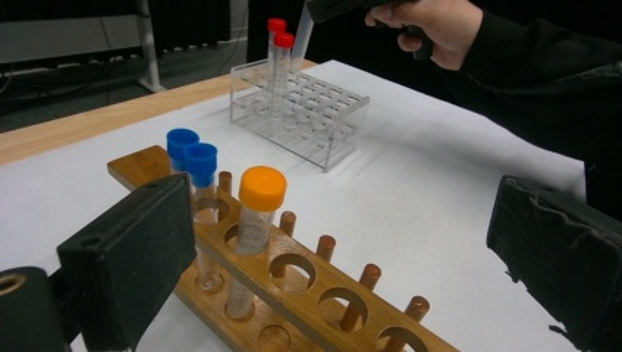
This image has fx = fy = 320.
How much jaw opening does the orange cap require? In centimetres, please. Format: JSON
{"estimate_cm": 2.0}
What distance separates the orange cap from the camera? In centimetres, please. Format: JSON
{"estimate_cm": 14.3}
